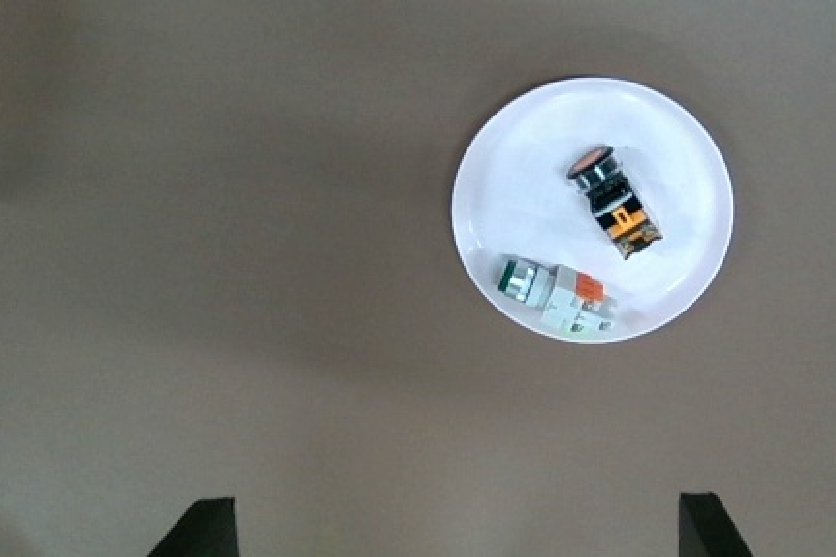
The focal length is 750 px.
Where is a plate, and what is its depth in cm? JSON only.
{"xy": [516, 208], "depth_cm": 51.1}
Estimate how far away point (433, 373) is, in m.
0.569
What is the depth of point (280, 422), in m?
0.600
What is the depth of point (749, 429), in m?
0.558
